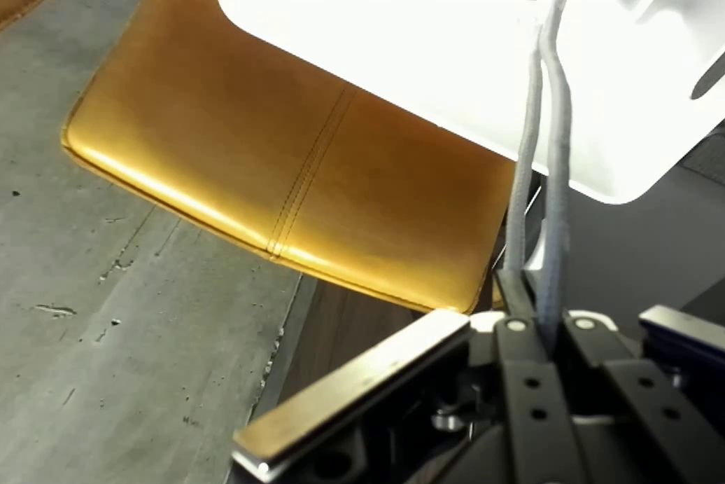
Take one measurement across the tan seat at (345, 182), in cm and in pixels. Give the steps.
Real span ≈ 35.4 cm
Opposite edges: (106, 61), (490, 255)
Apparent span = √((490 - 106)² + (255 - 61)²) = 430 px
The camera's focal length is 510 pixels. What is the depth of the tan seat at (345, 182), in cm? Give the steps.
Distance = focal length · real span / apparent span = 510 · 35.4 / 430 = 42.0 cm
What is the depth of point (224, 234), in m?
0.409
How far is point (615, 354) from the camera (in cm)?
11.5
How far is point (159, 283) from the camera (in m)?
0.464
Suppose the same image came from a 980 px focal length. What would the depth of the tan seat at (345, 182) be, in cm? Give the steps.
Distance = focal length · real span / apparent span = 980 · 35.4 / 430 = 80.7 cm
